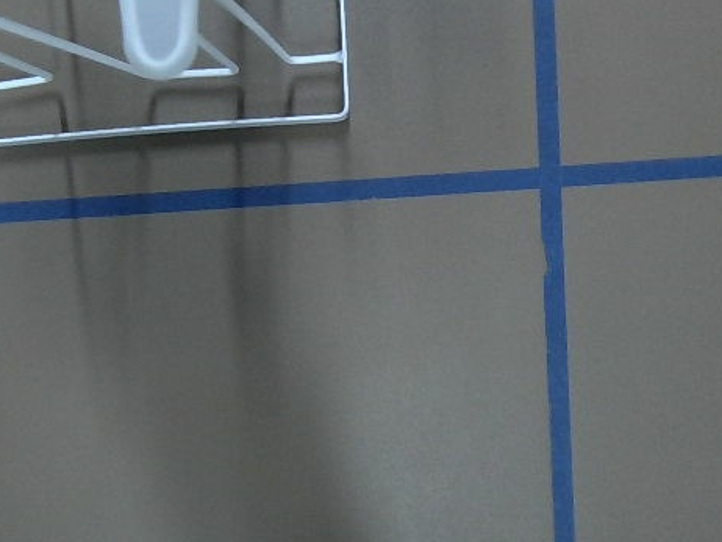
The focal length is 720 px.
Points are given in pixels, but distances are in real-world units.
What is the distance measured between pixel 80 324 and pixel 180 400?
0.202 feet

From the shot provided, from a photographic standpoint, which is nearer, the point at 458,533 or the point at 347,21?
the point at 347,21

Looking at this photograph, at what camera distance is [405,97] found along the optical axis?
337mm

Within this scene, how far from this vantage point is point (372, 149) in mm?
339

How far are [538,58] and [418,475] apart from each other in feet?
0.674

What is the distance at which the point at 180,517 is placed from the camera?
1.174 ft

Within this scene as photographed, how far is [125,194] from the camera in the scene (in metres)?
0.341

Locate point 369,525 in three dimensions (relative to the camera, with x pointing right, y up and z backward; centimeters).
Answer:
(0.4, -12.4, -35.8)

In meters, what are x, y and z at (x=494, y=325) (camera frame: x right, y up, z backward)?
(0.063, -0.026, -0.348)

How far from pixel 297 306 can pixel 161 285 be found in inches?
2.63

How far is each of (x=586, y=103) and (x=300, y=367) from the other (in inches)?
7.18

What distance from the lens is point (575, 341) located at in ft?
1.145

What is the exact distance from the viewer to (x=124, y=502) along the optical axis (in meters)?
0.357

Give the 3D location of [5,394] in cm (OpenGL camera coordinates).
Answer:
(-17.6, -6.1, -35.1)

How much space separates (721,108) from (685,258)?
0.070 meters

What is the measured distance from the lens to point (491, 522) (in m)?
0.358

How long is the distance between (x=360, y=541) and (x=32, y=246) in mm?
216

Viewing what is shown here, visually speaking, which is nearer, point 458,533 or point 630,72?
point 630,72

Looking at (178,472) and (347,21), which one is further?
(178,472)

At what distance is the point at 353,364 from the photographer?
350mm

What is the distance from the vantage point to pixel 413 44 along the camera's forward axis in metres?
0.334
